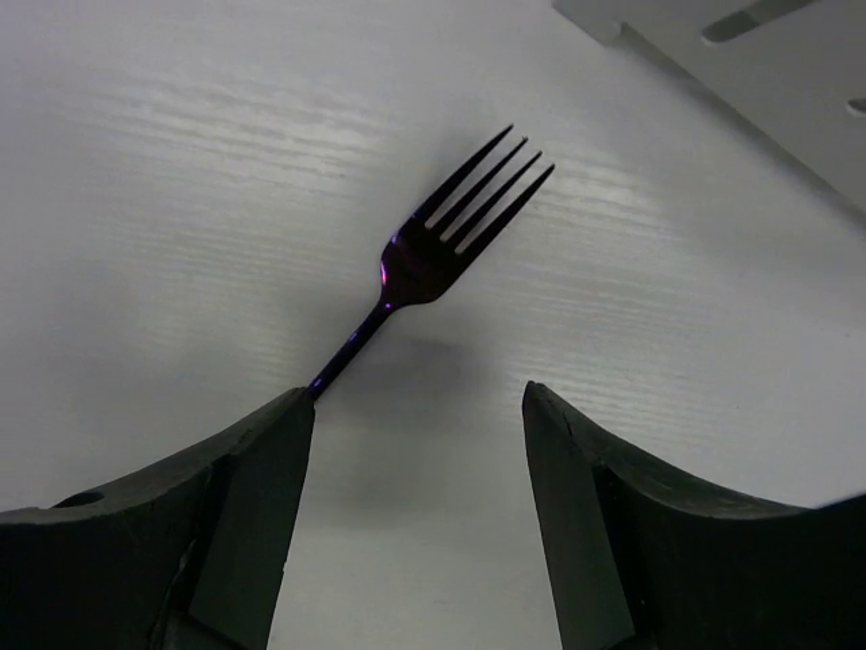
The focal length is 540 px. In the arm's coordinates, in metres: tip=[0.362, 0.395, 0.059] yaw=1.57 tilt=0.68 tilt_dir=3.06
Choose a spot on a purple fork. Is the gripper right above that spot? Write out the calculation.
Purple fork: pixel (422, 263)
Spot straight below the gripper: (414, 370)
Offset right in the picture ≈ 0.003 m
Offset up in the picture ≈ 0.035 m
Picture right, in the arm's axes = (cos(yaw), sin(yaw)) = (cos(1.57), sin(1.57)) = (0.001, 1.000)
Picture up, in the arm's axes = (-sin(yaw), cos(yaw)) = (-1.000, 0.001)
Move = offset right × picture right + offset up × picture up = 0.003 × (0.001, 1.000) + 0.035 × (-1.000, 0.001) = (-0.035, 0.003) m
Target = tip + move = (0.362, 0.395) + (-0.035, 0.003) = (0.327, 0.398) m
Distance to move = √((-0.035)² + 0.003²) = 0.035 m
Lined up (within 0.02 m)? 0.035 ≥ 0.02, so no
